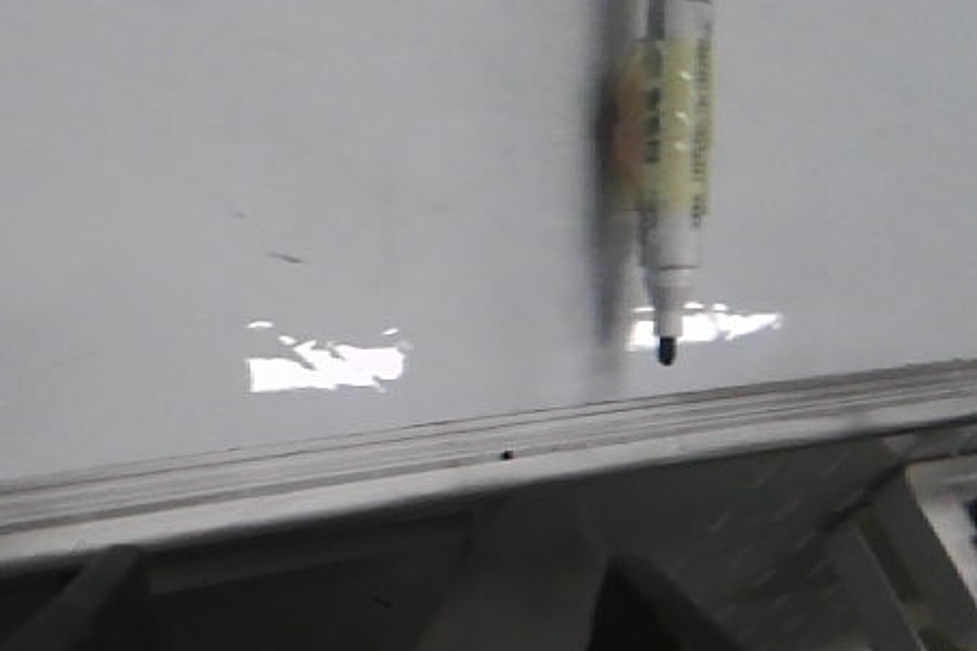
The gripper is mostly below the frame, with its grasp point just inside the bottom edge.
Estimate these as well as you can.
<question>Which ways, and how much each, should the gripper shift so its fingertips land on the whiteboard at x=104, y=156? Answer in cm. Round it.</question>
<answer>6 centimeters to the left, 2 centimeters up and 14 centimeters forward, relative to the hand.</answer>
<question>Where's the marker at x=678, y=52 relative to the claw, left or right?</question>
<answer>Pretty sure it's right.</answer>
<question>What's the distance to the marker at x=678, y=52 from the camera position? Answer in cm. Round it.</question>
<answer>That's 27 centimeters.</answer>
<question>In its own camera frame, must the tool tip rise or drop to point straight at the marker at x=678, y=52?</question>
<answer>Camera frame says up.</answer>
